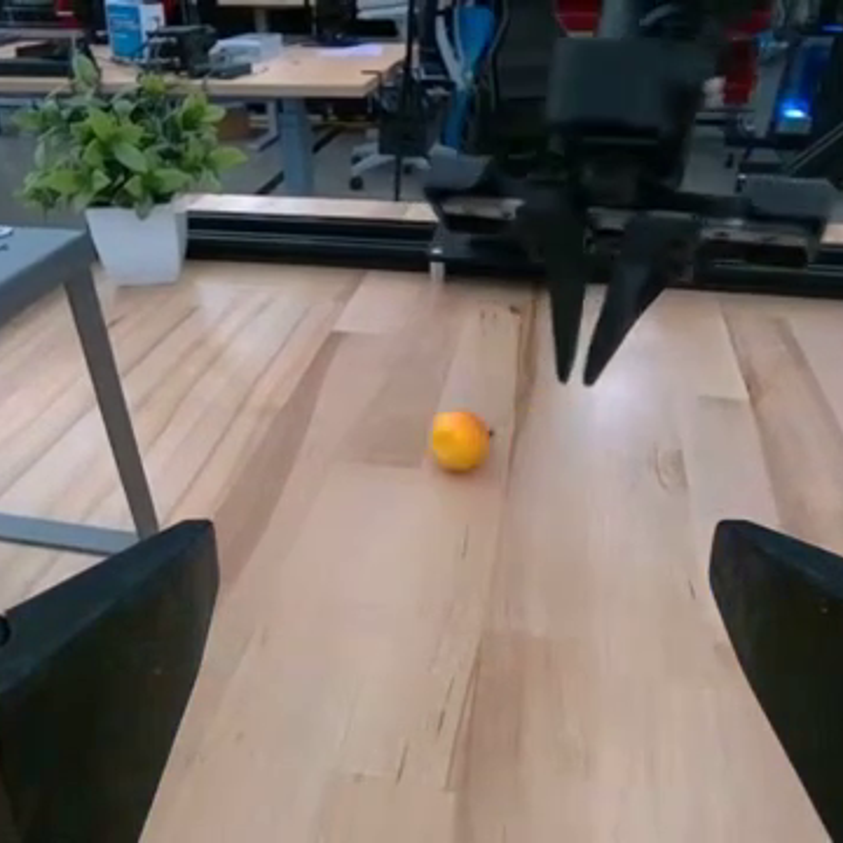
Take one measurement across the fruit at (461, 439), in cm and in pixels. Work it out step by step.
True size ~ 3.1 cm
Opposite edges: (461, 410), (461, 469)
Size in the image = 469 - 410 = 59 px
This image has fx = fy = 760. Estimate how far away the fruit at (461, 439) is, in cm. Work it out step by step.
Depth = focal length * true size / size in the image = 760 * 3.1 / 59 = 39.9 cm
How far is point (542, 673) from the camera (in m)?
0.298
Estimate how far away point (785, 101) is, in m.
3.559
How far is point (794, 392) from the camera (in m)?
0.471
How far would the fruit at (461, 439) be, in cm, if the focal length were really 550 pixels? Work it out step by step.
Depth = focal length * true size / size in the image = 550 * 3.1 / 59 = 28.9 cm
